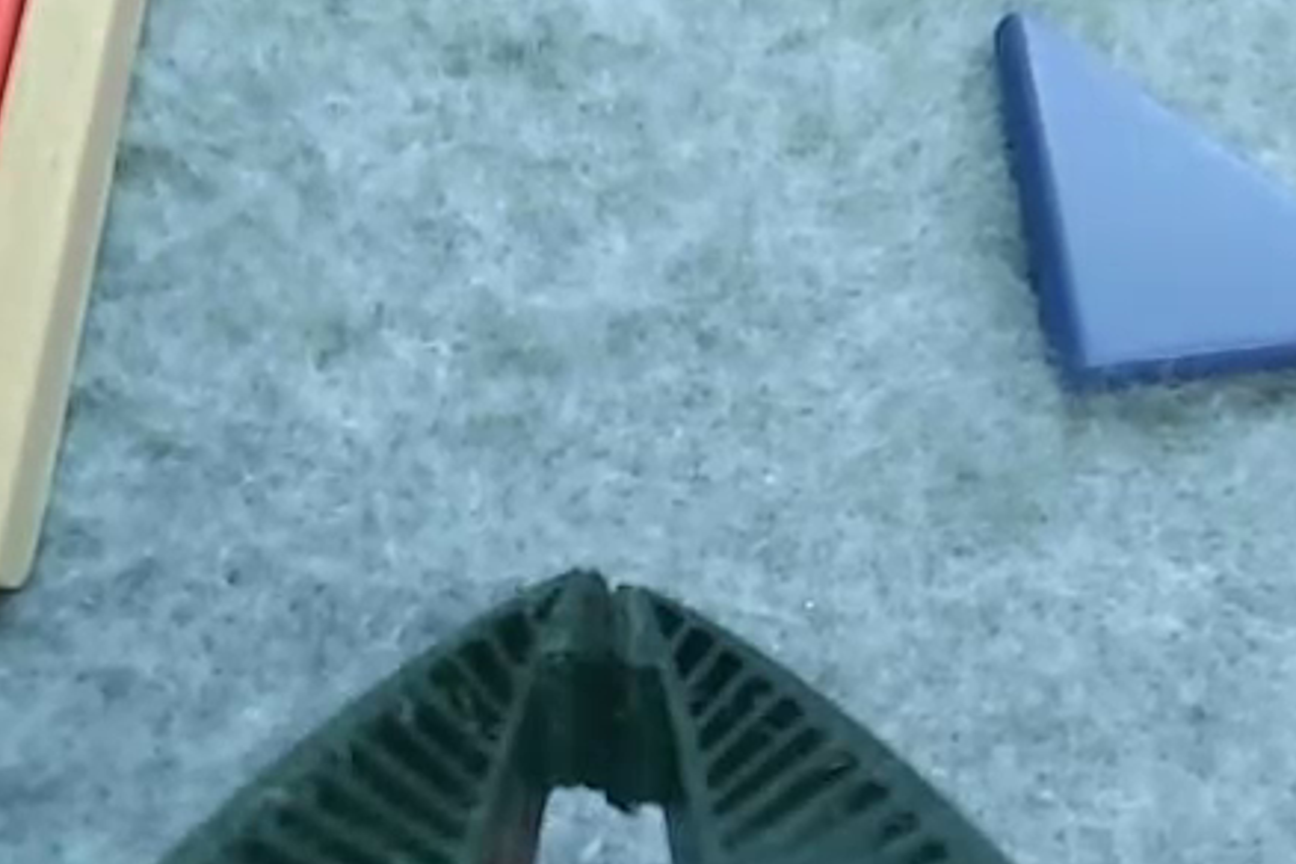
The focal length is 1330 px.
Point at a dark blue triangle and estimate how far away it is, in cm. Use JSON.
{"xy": [1164, 229], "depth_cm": 15.5}
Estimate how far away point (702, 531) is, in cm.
15.0
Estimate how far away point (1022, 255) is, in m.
0.162
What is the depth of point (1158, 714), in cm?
14.8
